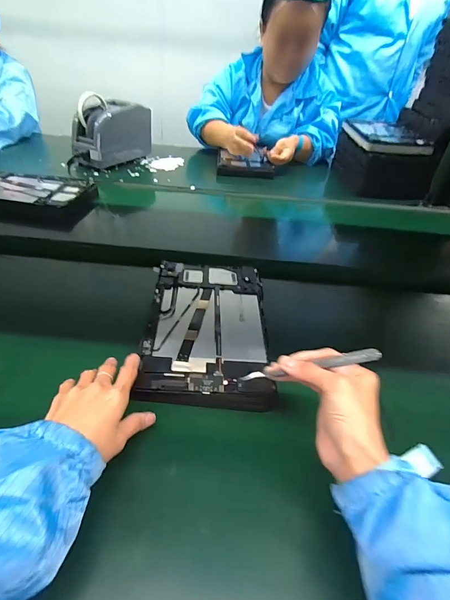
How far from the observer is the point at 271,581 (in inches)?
10.87

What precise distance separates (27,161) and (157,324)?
100.0 centimetres

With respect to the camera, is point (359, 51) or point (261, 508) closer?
point (261, 508)

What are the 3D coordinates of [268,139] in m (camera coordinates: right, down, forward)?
(0.134, -0.498, 1.077)

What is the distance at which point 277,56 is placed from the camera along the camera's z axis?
958mm

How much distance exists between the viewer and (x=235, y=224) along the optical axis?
1322mm

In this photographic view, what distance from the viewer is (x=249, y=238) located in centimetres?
136.7

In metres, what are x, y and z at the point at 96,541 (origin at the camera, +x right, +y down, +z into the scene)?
(-0.102, 0.190, 0.257)

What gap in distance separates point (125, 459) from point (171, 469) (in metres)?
0.042

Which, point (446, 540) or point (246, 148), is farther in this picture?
point (246, 148)

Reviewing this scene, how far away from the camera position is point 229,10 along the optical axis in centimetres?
185.9

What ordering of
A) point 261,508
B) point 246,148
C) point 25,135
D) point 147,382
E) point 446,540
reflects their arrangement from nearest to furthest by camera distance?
point 446,540 → point 261,508 → point 147,382 → point 246,148 → point 25,135

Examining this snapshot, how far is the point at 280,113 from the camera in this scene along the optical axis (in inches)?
41.42

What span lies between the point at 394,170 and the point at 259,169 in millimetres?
329

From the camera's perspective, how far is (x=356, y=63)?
1212mm

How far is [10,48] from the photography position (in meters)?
1.788

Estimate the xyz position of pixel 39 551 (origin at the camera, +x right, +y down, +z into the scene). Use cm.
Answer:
(-10.7, 14.5, 18.6)

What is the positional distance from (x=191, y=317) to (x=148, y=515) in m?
0.226

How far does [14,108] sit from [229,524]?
1.279 m

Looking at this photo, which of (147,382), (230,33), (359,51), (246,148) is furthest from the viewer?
(230,33)

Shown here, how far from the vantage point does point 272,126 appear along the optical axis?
1064 mm

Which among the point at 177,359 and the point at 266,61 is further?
the point at 266,61

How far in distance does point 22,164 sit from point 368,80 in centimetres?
120.9
